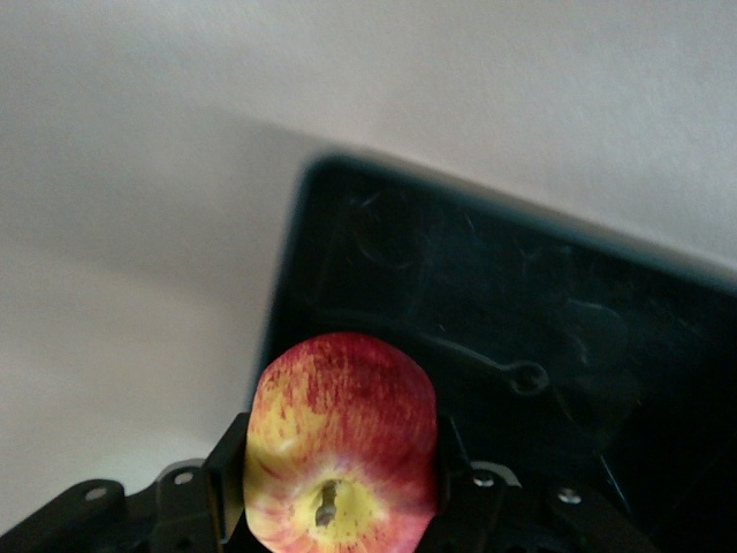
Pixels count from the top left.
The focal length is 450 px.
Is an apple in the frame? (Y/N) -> Y
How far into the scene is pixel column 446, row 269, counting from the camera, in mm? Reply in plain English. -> Relative to the camera, pixel column 446, row 269 sits at a depth of 275 millimeters.
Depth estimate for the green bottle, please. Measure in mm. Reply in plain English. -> I can't answer that: there isn't a green bottle in the photo.
